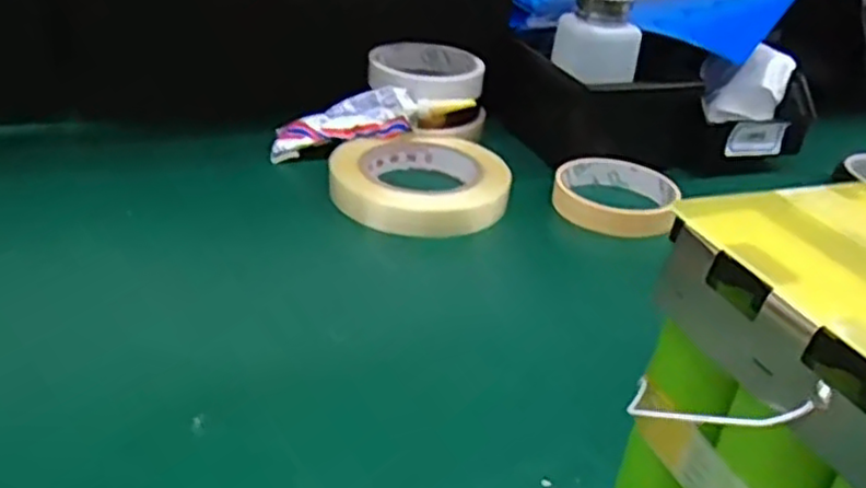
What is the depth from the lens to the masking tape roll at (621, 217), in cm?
53.0
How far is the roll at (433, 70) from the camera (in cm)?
59.6
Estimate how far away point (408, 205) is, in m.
0.507
